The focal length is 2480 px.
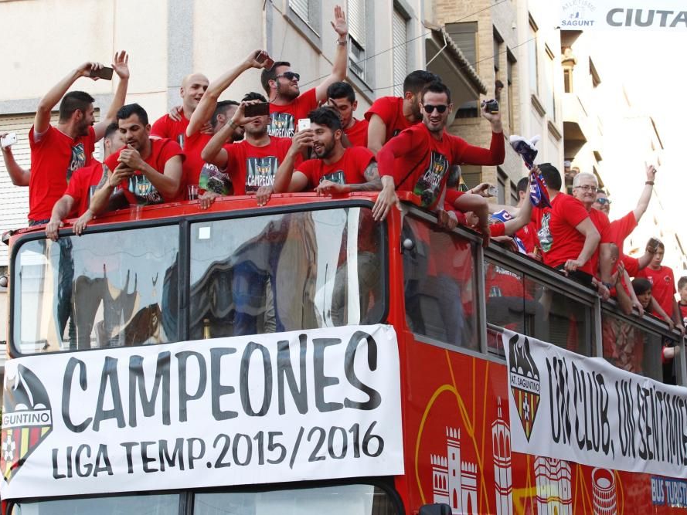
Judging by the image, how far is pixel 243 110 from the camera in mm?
15256

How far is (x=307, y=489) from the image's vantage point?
13169mm

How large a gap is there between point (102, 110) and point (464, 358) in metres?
13.7

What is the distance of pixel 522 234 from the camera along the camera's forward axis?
21.8 m

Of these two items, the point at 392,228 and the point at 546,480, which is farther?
the point at 546,480

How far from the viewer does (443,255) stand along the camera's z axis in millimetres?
14710

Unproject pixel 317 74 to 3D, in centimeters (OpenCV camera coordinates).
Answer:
(-31, -226, 3058)

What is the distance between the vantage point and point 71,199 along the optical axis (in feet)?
50.4

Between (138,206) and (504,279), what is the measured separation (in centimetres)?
274

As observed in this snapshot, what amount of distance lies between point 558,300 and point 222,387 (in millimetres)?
5164

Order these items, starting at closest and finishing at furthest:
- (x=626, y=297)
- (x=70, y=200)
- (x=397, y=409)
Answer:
(x=397, y=409), (x=70, y=200), (x=626, y=297)

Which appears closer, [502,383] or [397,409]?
[397,409]

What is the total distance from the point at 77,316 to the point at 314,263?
162cm

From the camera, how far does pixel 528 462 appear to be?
15.9 m

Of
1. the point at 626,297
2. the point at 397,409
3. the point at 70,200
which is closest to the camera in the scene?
the point at 397,409

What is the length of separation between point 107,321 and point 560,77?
52.1 meters

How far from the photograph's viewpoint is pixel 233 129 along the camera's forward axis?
15188 millimetres

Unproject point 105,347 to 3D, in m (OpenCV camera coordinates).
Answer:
(-1.37, 0.52, 14.29)

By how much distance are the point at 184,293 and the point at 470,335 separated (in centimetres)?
194

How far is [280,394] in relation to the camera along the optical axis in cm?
1339

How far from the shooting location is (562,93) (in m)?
65.8

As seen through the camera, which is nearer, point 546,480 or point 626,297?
point 546,480

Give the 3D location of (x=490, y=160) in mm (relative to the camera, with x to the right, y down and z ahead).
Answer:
(946, -623, 15979)
